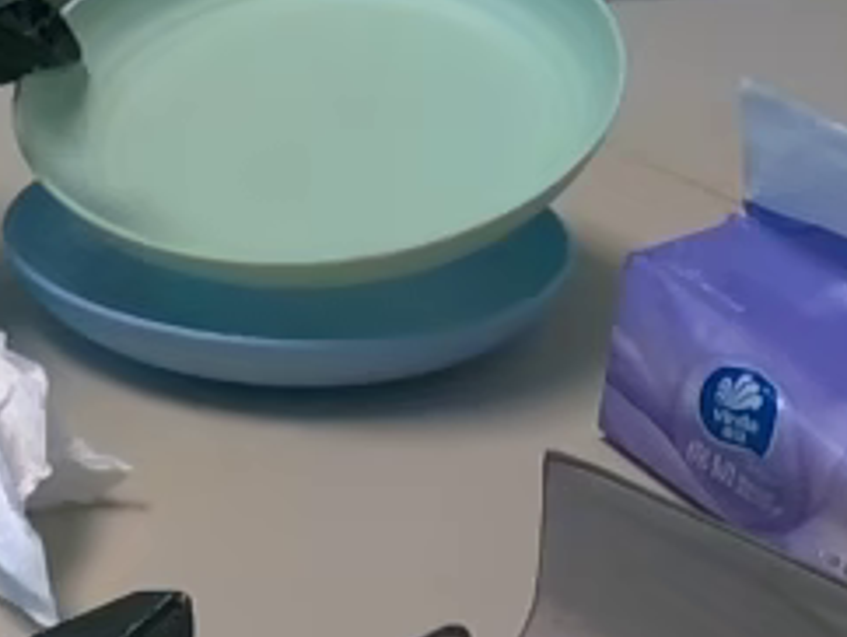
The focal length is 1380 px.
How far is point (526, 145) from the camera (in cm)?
42.5
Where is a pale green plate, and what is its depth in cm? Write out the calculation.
Location: (320, 92)
Endpoints: (19, 98), (617, 98)
Size in the image = 617 - 19 = 598 px
Real size ≈ 18.3 cm
Distance from the camera = focal length · real size / size in the image = 1380 · 18.3 / 598 = 42.2 cm
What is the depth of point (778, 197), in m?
0.37
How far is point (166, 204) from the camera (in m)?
0.43
